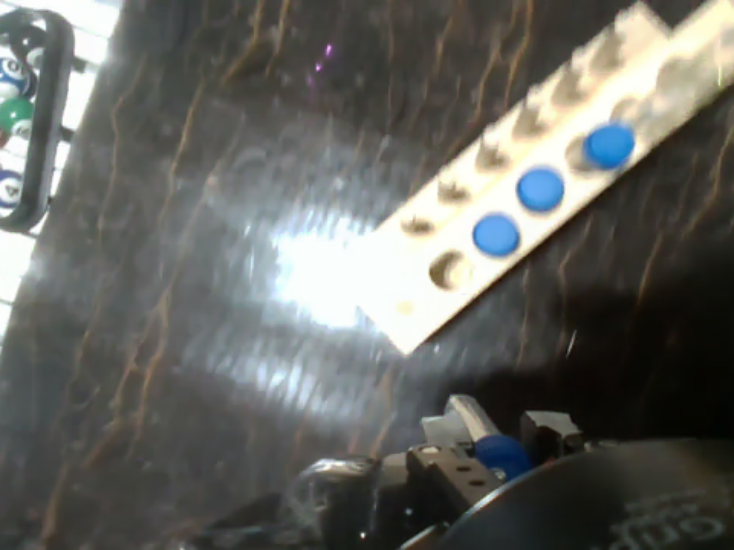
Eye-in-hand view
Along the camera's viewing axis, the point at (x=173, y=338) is 16.9 in out.
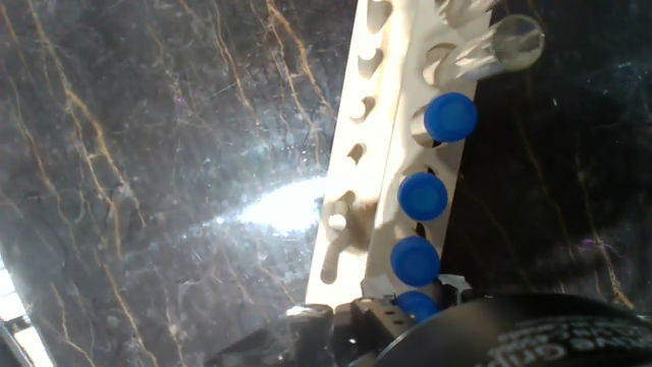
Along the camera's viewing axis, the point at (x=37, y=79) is 13.1 in out.
